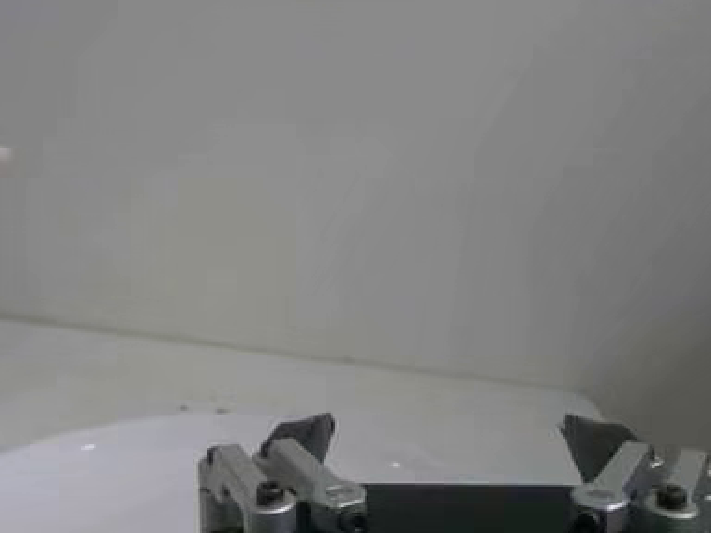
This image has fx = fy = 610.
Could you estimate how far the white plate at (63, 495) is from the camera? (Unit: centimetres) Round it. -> 35
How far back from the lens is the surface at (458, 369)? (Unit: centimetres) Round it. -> 63
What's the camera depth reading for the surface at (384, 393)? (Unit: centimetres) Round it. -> 57
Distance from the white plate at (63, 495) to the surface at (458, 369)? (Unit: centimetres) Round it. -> 39
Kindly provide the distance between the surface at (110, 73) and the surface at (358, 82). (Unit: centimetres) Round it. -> 24
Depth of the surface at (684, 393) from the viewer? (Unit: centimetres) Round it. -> 60
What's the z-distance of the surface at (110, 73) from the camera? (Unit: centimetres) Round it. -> 62
